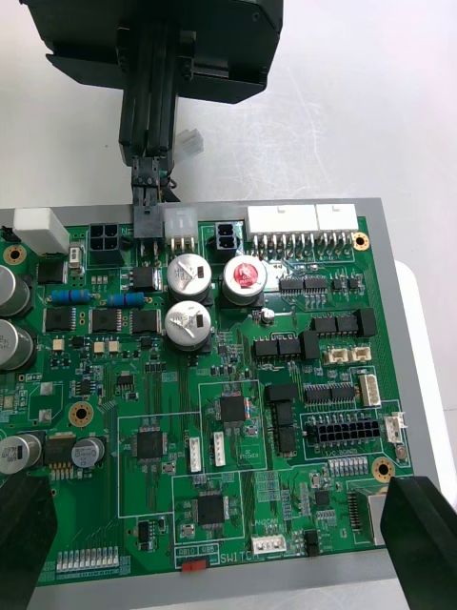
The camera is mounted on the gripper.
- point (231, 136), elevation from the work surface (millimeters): 0
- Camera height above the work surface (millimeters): 311
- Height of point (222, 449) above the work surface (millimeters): 158
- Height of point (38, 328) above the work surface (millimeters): 155
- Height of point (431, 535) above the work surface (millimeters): 228
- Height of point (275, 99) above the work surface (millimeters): 0
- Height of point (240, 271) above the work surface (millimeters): 173
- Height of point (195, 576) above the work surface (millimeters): 155
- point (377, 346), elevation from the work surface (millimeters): 158
